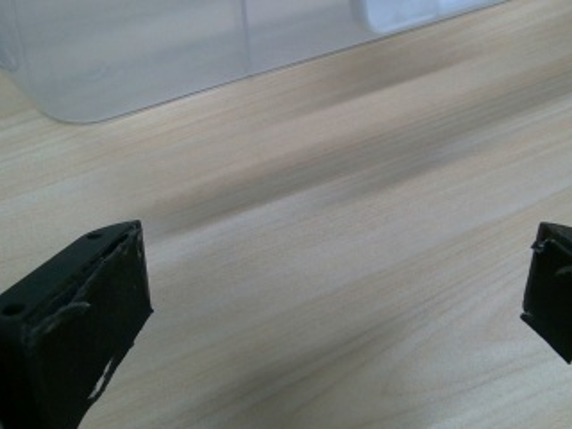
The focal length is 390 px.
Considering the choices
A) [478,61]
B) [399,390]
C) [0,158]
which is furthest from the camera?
[478,61]

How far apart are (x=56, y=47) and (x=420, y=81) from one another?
148 millimetres

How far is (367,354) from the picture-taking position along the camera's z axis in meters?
0.14

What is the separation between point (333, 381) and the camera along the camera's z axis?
0.13m

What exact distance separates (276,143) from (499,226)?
9.7 cm

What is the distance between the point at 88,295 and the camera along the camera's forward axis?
7.0 cm

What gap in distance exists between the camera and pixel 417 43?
0.18 metres

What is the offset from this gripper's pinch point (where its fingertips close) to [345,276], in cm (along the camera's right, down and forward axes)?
(0.9, 1.6, 3.2)

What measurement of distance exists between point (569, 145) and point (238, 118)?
14.6cm

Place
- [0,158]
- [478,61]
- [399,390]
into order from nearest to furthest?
1. [399,390]
2. [0,158]
3. [478,61]

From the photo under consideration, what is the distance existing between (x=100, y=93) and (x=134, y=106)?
0.045ft

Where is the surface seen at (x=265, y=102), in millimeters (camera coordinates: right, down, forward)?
(-9, -49, 171)

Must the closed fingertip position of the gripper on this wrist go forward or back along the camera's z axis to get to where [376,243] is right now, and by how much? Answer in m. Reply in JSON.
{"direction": "forward", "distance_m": 0.036}

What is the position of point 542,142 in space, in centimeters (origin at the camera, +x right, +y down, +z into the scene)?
(11.3, -3.2, 16.6)

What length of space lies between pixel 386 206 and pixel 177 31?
10.4 cm

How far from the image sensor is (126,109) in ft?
0.55

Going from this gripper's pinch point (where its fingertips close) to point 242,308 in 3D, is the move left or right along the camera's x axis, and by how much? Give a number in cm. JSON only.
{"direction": "left", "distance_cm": 3.0}

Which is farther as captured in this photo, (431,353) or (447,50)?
(447,50)

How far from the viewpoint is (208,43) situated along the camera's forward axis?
0.496 feet

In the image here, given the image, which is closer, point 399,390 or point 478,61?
point 399,390

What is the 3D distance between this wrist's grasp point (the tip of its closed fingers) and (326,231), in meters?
0.04

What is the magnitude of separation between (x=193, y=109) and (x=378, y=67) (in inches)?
3.40

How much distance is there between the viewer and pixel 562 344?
0.250ft

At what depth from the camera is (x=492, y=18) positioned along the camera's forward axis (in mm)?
190

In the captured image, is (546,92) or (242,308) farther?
(546,92)

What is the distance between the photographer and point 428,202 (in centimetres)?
15.6

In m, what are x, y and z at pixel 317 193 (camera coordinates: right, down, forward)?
(0.013, -0.008, 0.157)
